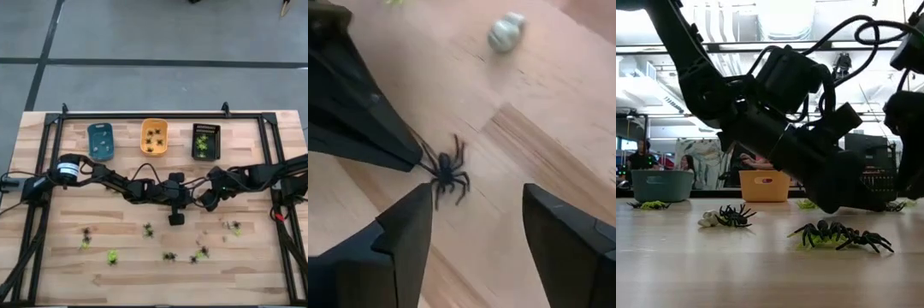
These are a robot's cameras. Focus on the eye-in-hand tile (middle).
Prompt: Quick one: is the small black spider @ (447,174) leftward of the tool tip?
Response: yep

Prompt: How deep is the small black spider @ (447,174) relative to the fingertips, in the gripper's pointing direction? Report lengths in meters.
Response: 0.027 meters

